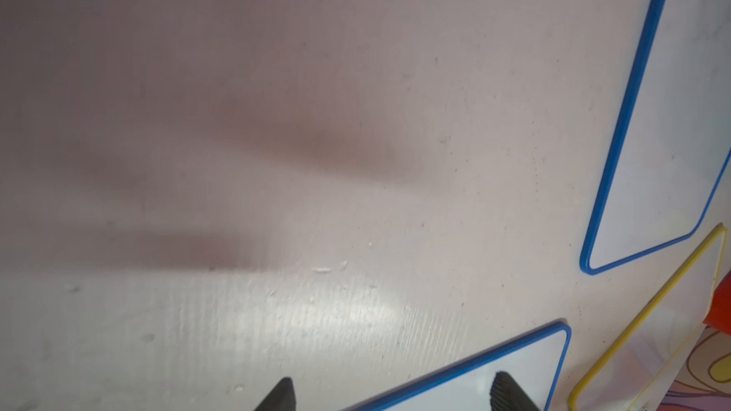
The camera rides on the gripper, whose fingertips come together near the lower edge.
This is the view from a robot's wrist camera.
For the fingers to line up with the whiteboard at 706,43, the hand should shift 24 cm to the right.
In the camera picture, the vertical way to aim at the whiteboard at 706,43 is up.
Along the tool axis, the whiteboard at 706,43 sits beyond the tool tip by 18 cm.
